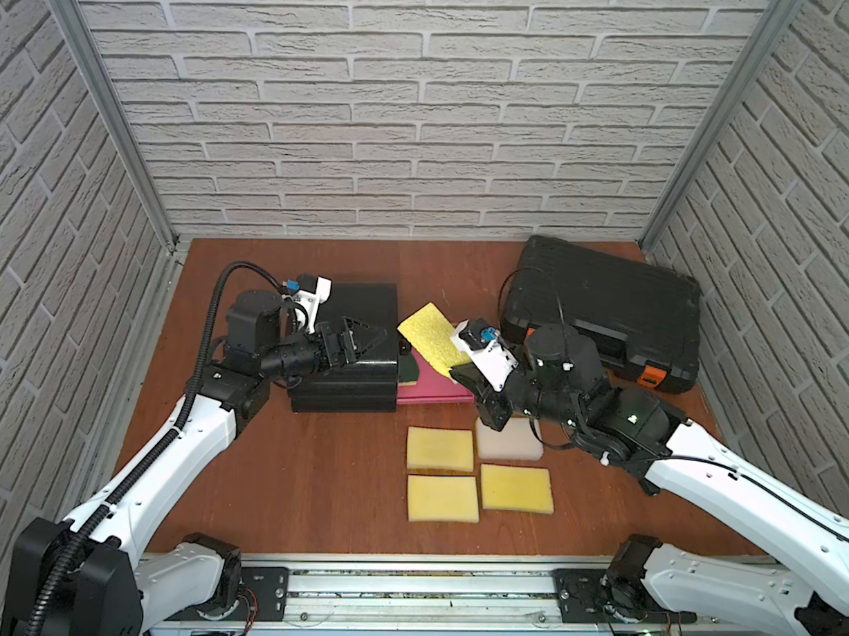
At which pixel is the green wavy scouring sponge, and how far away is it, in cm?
(407, 375), 96.1 cm
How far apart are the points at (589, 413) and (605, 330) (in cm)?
49.3
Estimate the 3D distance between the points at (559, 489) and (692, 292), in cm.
51.2
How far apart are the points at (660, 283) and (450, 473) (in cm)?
60.6
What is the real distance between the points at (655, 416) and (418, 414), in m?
0.497
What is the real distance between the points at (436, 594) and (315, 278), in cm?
51.8
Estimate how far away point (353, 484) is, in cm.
86.9
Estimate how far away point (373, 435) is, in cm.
92.6
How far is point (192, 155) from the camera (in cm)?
108.8
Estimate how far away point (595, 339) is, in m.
0.990
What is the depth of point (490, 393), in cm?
62.4
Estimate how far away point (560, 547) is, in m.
0.814
